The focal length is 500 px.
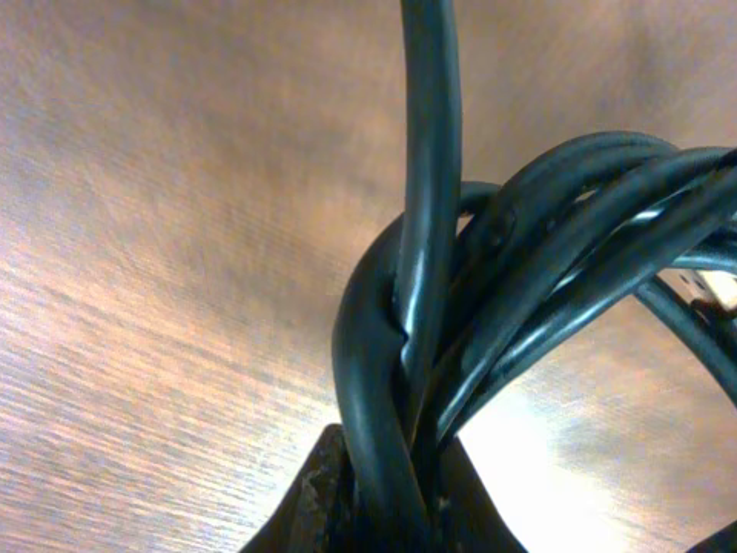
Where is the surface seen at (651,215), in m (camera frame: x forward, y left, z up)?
(0.086, -0.051, 0.011)

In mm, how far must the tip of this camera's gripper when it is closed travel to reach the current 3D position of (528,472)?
100

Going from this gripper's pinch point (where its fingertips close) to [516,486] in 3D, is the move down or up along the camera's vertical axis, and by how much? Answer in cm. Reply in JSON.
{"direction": "down", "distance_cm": 4.0}

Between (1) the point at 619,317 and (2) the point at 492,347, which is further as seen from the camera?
(1) the point at 619,317

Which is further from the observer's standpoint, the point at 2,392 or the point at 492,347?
the point at 2,392

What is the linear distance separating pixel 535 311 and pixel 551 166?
3.1cm

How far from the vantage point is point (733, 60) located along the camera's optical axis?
0.161 m

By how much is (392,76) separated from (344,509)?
0.117m

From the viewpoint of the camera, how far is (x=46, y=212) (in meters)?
0.133

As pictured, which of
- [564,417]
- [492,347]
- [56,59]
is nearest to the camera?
[492,347]

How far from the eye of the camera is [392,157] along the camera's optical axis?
146 mm

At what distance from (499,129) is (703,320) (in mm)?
78

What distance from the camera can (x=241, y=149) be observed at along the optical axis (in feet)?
0.454

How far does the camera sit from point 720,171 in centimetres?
8.5

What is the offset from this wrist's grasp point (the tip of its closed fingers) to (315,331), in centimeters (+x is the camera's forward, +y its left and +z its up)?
(5.5, 2.1, 1.8)

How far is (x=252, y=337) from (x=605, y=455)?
0.438 feet

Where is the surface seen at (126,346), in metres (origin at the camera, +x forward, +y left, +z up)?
(0.142, 0.067, -0.019)

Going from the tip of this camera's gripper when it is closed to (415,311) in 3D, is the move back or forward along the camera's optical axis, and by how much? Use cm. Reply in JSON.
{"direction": "back", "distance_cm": 1.8}

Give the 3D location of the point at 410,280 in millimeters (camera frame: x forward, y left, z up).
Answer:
(77, -7, -1)

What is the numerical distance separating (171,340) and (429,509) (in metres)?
0.100

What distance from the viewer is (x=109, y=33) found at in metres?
0.129

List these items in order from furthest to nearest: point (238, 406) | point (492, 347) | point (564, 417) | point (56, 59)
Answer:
point (564, 417) > point (238, 406) > point (56, 59) > point (492, 347)

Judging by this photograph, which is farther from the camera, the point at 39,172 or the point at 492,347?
the point at 39,172

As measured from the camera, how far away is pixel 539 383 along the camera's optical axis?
0.168m

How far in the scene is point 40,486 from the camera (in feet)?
0.472

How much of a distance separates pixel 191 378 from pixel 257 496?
0.142 ft

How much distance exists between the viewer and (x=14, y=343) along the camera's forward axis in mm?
137
